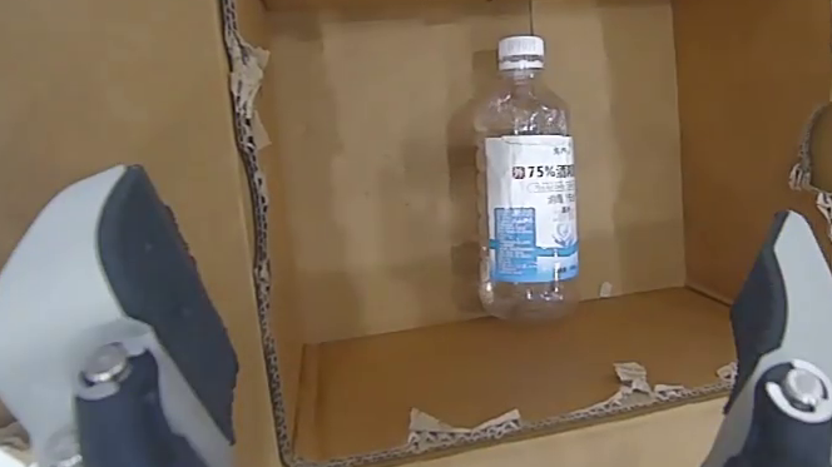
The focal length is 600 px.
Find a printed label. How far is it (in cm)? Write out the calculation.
Pixel: (530, 179)
Opposite edges: (528, 135), (534, 282)
Size in the image = sqrt((534 - 528)^2 + (282 - 135)^2) = 147 px
Real size: about 9.1 cm
Depth = focal length * real size / size in the image = 600 * 9.1 / 147 = 37.1 cm
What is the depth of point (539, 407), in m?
0.292
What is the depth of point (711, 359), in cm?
33.0
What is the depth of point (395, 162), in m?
0.407
